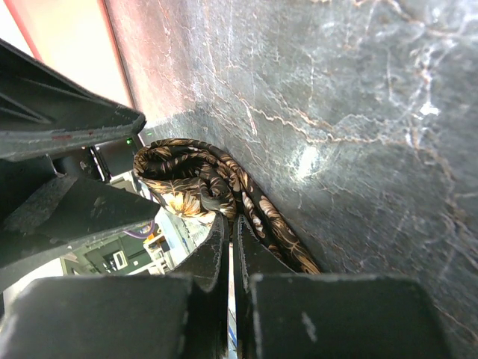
Say whether the arm needs to shift left or right to align with the fabric @ (196,181).
Answer:
left
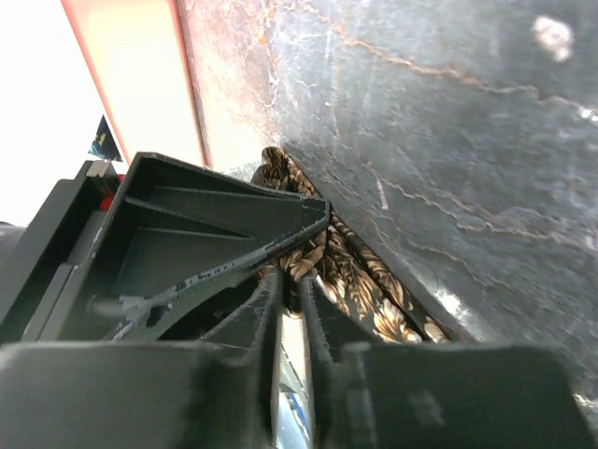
Say whether the arm needs to shift left or right to align with the fabric @ (360,284).
Answer:
right
